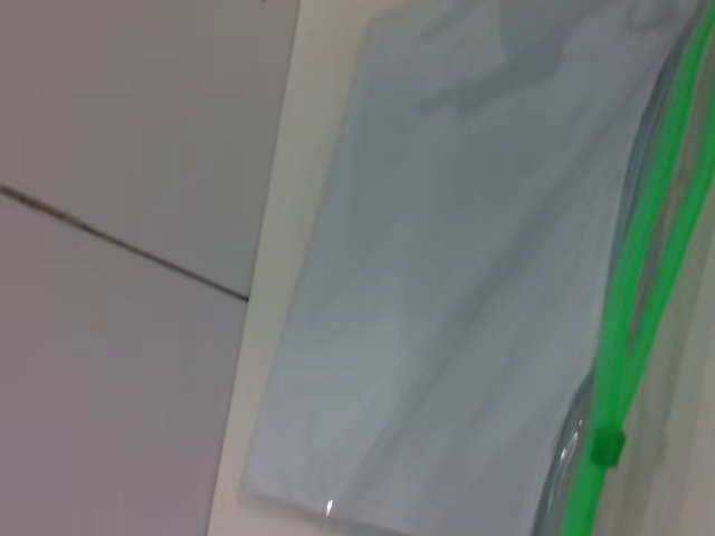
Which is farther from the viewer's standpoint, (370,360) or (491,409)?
(370,360)

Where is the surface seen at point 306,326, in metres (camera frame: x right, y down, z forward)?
(-0.027, 0.034, 0.417)

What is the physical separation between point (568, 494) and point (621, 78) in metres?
0.194

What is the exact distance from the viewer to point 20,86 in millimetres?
355

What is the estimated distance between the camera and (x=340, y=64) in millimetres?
494

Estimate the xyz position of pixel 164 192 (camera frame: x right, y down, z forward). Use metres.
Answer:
(-0.113, -0.048, 0.419)

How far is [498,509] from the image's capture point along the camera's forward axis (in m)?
0.295

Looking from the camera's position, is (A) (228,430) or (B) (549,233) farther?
(A) (228,430)

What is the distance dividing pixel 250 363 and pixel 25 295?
146 millimetres

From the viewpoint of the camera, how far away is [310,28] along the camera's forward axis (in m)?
0.541

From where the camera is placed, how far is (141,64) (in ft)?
1.378

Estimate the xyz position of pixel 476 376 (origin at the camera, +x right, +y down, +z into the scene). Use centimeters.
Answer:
(6.0, 5.0, 32.4)

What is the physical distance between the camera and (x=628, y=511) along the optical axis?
26.9 cm

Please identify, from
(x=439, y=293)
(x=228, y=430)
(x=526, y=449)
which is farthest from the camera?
(x=228, y=430)

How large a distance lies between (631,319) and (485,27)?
0.660ft

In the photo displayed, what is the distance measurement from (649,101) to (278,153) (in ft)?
0.889

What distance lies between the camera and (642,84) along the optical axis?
0.320 metres

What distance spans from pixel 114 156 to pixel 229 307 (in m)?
0.119

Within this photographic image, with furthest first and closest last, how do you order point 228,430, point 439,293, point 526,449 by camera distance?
point 228,430
point 439,293
point 526,449

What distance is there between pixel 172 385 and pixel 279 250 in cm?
11.6

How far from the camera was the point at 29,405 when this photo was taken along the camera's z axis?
33.7 cm

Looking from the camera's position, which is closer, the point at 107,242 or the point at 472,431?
the point at 472,431

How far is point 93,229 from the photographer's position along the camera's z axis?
0.377 m
